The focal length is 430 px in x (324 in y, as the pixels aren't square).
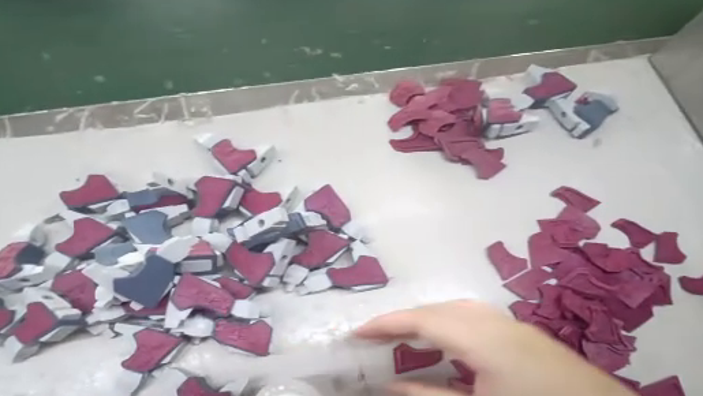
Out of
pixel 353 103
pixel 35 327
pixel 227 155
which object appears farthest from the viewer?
pixel 353 103

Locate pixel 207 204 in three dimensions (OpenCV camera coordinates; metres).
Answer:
(-0.093, 0.007, 0.280)

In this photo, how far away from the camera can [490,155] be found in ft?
1.163

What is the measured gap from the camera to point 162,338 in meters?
0.230

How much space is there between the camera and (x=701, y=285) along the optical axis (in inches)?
12.12

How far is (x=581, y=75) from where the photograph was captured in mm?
418

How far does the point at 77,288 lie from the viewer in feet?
0.819

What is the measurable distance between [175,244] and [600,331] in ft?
0.911

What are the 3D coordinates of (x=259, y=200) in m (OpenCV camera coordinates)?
(-0.062, 0.004, 0.297)

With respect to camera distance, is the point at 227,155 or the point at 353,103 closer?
the point at 227,155

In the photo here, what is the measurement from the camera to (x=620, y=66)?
42.8cm

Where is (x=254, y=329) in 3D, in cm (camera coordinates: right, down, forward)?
(-5.9, 10.2, 23.7)

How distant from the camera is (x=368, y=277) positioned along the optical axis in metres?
0.269

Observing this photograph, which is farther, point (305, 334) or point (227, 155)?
point (227, 155)

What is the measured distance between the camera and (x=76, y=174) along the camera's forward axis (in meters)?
0.305

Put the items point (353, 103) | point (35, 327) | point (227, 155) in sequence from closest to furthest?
point (35, 327) → point (227, 155) → point (353, 103)

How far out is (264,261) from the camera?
25.3 centimetres

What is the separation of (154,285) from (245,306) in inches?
2.10

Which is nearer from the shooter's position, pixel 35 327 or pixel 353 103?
pixel 35 327

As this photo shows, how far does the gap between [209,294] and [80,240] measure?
4.01 inches

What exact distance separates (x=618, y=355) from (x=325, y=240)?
0.217 m

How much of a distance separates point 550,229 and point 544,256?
0.027m

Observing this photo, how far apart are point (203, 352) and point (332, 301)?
0.094 m
